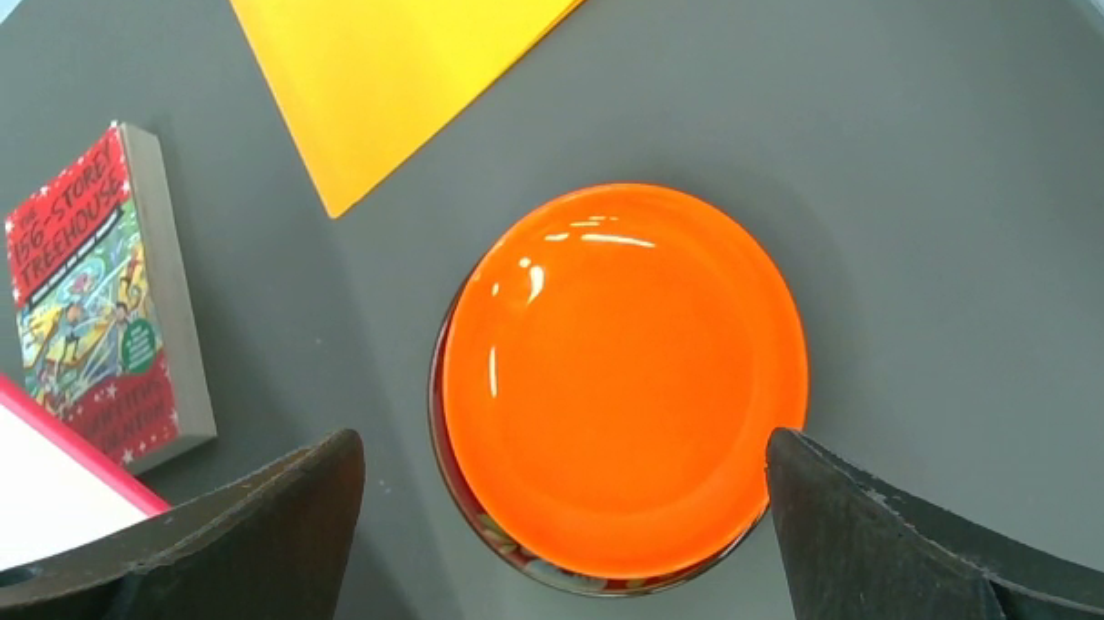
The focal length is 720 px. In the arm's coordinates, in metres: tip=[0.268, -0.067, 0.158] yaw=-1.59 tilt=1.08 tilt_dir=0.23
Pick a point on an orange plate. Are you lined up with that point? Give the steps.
Orange plate: at (628, 359)
Where the gripper would land, going straight down: (717, 449)
Error right in the image: about -0.036 m
Error up in the image: about 0.035 m
Image right, in the arm's axes = (cos(yaw), sin(yaw)) = (cos(-1.59), sin(-1.59)) = (-0.019, -1.000)
Image up, in the arm's axes = (-sin(yaw), cos(yaw)) = (1.000, -0.019)
Move = error right * image right + error up * image up = -0.036 * (-0.019, -1.000) + 0.035 * (1.000, -0.019) = (0.036, 0.035) m
Target = tip + move = (0.268, -0.067) + (0.036, 0.035) = (0.304, -0.032) m
Distance to move = sqrt(0.036^2 + 0.035^2) = 0.050 m
Lined up (within 0.02 m)? 0.050 >= 0.02, so no
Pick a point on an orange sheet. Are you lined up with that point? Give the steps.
Orange sheet: at (382, 11)
Where the gripper would land, going straight down: (717, 449)
Error right in the image: about -0.168 m
Error up in the image: about 0.225 m
Image right, in the arm's axes = (cos(yaw), sin(yaw)) = (cos(-1.59), sin(-1.59)) = (-0.019, -1.000)
Image up, in the arm's axes = (-sin(yaw), cos(yaw)) = (1.000, -0.019)
Move = error right * image right + error up * image up = -0.168 * (-0.019, -1.000) + 0.225 * (1.000, -0.019) = (0.228, 0.164) m
Target = tip + move = (0.268, -0.067) + (0.228, 0.164) = (0.496, 0.097) m
Distance to move = sqrt(0.228^2 + 0.164^2) = 0.281 m
Lined up (within 0.02 m)? 0.281 >= 0.02, so no
